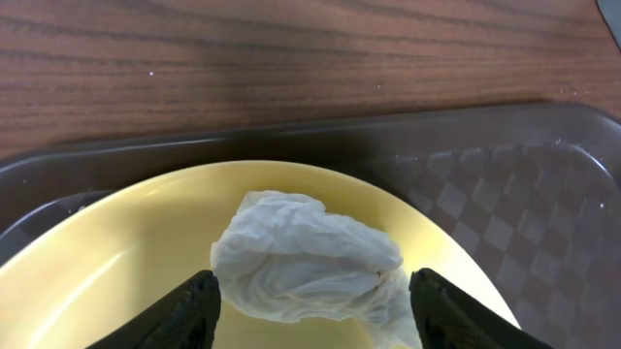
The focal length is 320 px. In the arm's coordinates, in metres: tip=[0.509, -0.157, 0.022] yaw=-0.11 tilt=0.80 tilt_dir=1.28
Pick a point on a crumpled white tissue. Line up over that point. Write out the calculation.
Crumpled white tissue: at (302, 256)
Spot straight below the gripper: (309, 286)
Offset right in the picture ≈ -0.002 m
Offset up in the picture ≈ 0.009 m
Picture right, in the arm's axes = (cos(yaw), sin(yaw)) = (cos(-0.11), sin(-0.11)) = (0.994, -0.110)
Picture up, in the arm's axes = (-sin(yaw), cos(yaw)) = (0.110, 0.994)
Move = offset right · picture right + offset up · picture up = -0.002 · (0.994, -0.110) + 0.009 · (0.110, 0.994) = (-0.001, 0.009) m
Target = tip + move = (0.509, -0.157) + (-0.001, 0.009) = (0.508, -0.148) m
Distance to move = √((-0.001)² + 0.009²) = 0.009 m
Lined up before the move (within 0.02 m)? 0.009 < 0.02, so yes
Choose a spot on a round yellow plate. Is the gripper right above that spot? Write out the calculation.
Round yellow plate: at (127, 253)
Spot straight below the gripper: (309, 286)
Offset right in the picture ≈ -0.059 m
Offset up in the picture ≈ 0.010 m
Picture right, in the arm's axes = (cos(yaw), sin(yaw)) = (cos(-0.11), sin(-0.11)) = (0.994, -0.110)
Picture up, in the arm's axes = (-sin(yaw), cos(yaw)) = (0.110, 0.994)
Move = offset right · picture right + offset up · picture up = -0.059 · (0.994, -0.110) + 0.010 · (0.110, 0.994) = (-0.058, 0.016) m
Target = tip + move = (0.509, -0.157) + (-0.058, 0.016) = (0.451, -0.141) m
Distance to move = √((-0.058)² + 0.016²) = 0.060 m
Lined up (within 0.02 m)? 0.060 ≥ 0.02, so no
